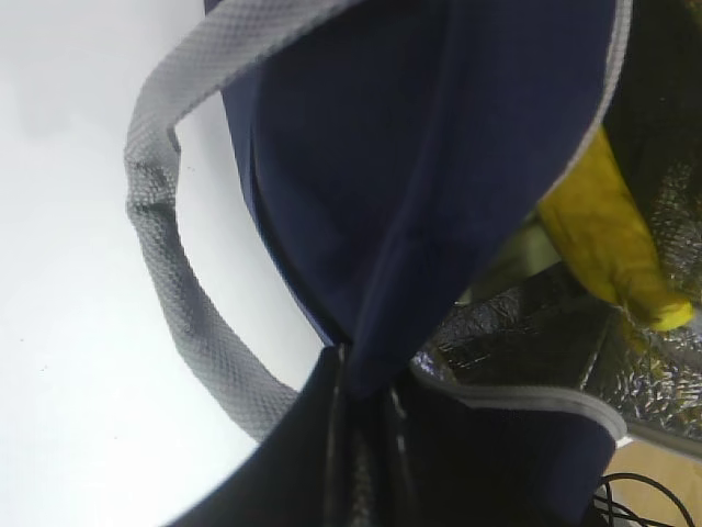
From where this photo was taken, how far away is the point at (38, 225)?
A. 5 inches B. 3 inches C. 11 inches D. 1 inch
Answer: C
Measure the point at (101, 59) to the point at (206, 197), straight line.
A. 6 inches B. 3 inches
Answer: B
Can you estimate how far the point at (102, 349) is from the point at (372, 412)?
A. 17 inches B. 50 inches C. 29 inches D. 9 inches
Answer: D
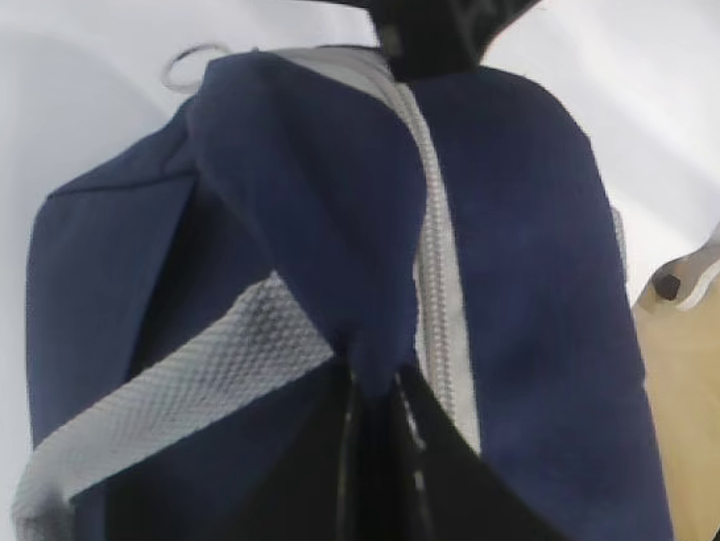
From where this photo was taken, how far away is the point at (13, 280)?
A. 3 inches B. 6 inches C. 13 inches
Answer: C
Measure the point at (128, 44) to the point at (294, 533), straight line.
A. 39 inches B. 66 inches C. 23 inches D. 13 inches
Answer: D
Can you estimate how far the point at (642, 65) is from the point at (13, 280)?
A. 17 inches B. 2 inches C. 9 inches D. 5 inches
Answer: A
